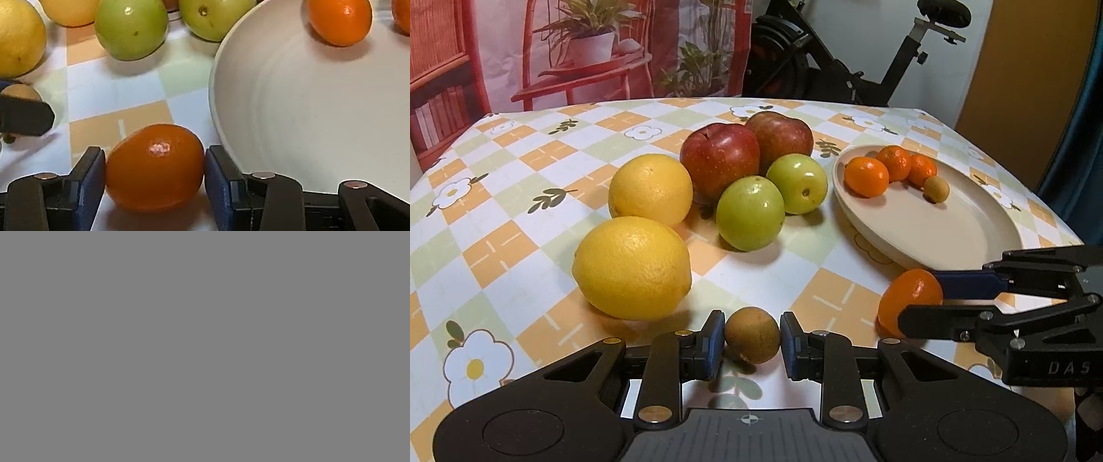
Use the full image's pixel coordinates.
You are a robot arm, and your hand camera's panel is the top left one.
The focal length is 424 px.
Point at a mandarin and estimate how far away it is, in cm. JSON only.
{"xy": [155, 167], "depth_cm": 13.5}
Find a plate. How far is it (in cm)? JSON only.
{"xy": [401, 144], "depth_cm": 16.5}
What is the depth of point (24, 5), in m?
0.27
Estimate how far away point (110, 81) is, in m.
0.26
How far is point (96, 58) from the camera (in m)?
0.28
